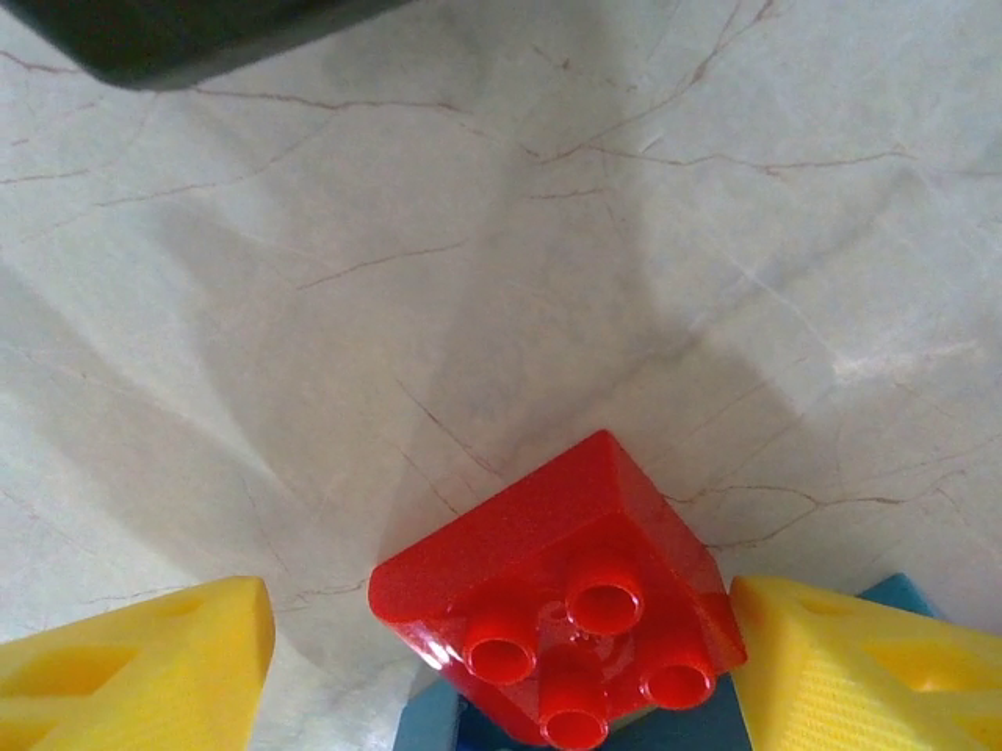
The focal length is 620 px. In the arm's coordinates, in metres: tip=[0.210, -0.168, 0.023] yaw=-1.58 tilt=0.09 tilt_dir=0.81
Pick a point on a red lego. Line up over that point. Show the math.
Red lego: at (569, 603)
Where the gripper would land: (497, 609)
Gap right in the image ~ 0.010 m
Gap up in the image ~ 0.013 m
Image right, in the arm's axes = (cos(yaw), sin(yaw)) = (cos(-1.58), sin(-1.58)) = (-0.009, -1.000)
Image up, in the arm's axes = (-sin(yaw), cos(yaw)) = (1.000, -0.009)
Move = gap right * image right + gap up * image up = 0.010 * (-0.009, -1.000) + 0.013 * (1.000, -0.009) = (0.013, -0.010) m
New position = tip + move = (0.210, -0.168) + (0.013, -0.010) = (0.223, -0.178) m
Length of the move = sqrt(0.013**2 + (-0.010)**2) = 0.016 m
Already lined up (within 0.02 m)? 0.016 < 0.02, so yes
